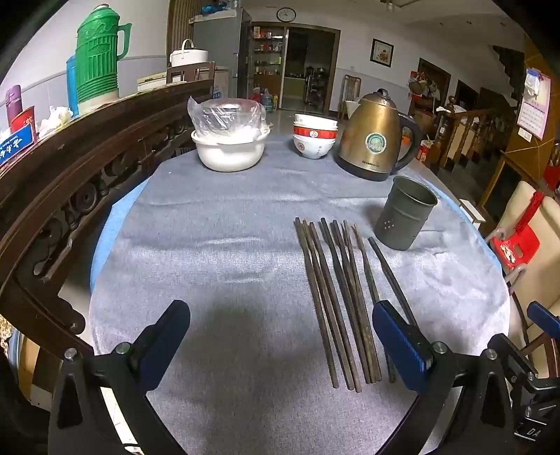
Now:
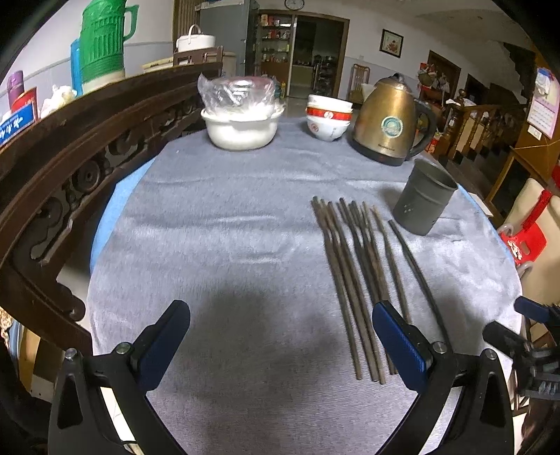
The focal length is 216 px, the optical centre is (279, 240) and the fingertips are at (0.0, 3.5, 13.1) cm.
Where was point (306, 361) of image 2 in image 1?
[286, 372]
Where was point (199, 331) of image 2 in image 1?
[191, 344]
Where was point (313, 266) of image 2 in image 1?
[293, 284]
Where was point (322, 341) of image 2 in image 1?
[301, 354]
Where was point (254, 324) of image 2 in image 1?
[239, 338]
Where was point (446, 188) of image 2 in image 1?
[424, 205]
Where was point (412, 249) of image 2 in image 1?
[392, 264]
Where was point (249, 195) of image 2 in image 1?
[236, 217]
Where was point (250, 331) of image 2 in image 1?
[236, 345]
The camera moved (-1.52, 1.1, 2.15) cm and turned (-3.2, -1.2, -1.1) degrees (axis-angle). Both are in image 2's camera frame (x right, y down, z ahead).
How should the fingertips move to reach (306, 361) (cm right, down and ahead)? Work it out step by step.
In image 1: (286, 372)
Lens distortion: too large to triangulate
Estimated depth ≈ 16.4 cm
Right of the camera ≈ 2.4 cm
Down from the camera ≈ 10.4 cm
Offset = (right, down, depth) − fingertips = (2.4, 10.4, 16.4) − (0.0, 3.5, 13.1) = (2.4, 6.9, 3.3) cm
Would closing now pinch that exact spot? no
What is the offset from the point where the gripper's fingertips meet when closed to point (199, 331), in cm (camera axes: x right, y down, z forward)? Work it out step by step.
In image 1: (191, 344)
Lens distortion: too large to triangulate
Estimated depth ≈ 17.3 cm
Right of the camera ≈ -7.2 cm
Down from the camera ≈ 8.3 cm
Offset = (right, down, depth) − fingertips = (-7.2, 8.3, 17.3) − (0.0, 3.5, 13.1) = (-7.2, 4.8, 4.2) cm
Would closing now pinch that exact spot? no
